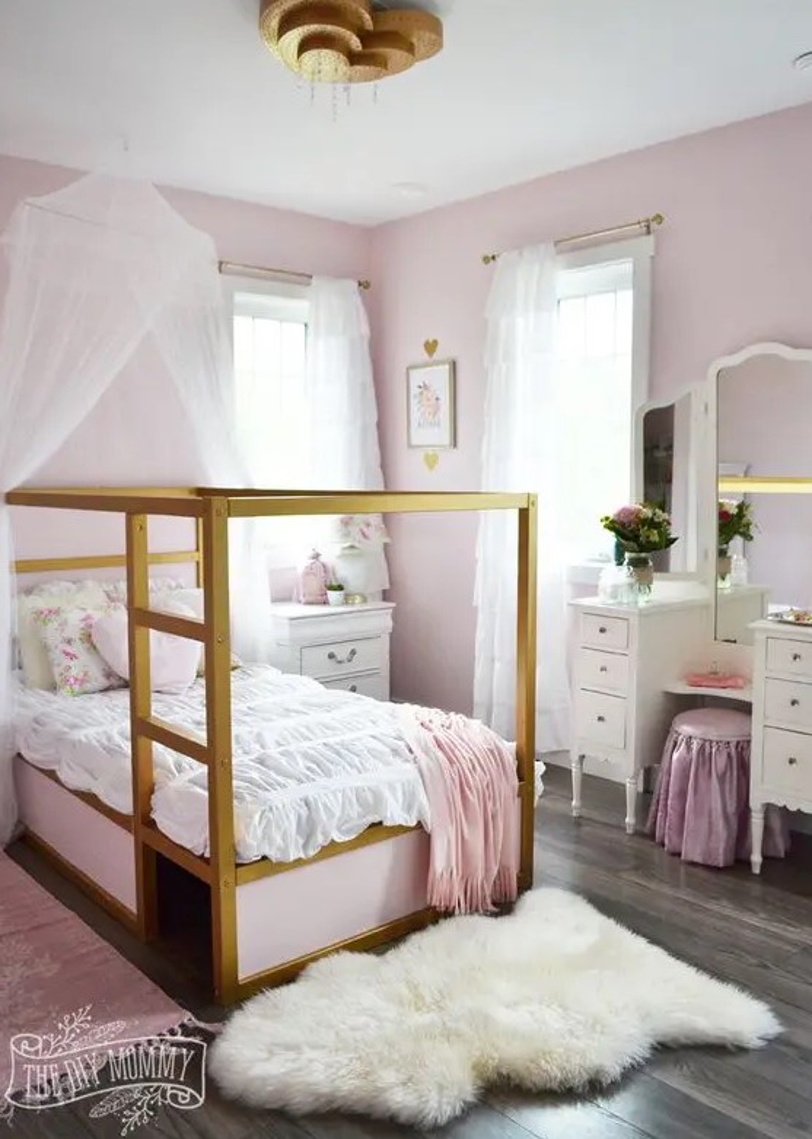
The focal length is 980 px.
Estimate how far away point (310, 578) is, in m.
5.188
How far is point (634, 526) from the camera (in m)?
4.004
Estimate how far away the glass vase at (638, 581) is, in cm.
397.4
